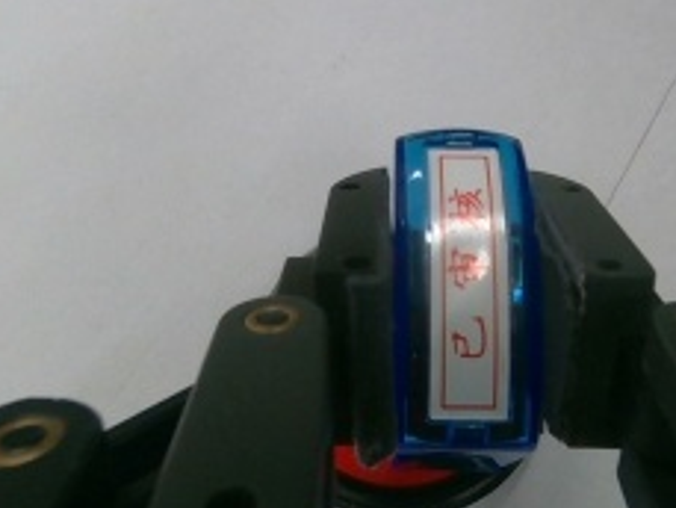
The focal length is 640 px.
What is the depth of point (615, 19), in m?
0.194
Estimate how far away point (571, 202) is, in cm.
10.4
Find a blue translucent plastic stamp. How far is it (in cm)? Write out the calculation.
Position in the image: (464, 217)
Edges: (464, 130), (470, 461)
Size in the image = sqrt((470 - 464)**2 + (461 - 130)**2) = 331 px
Physical size ~ 5.4 cm
Depth = focal length * physical size / size in the image = 640 * 5.4 / 331 = 10.4 cm
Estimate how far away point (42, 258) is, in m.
0.164
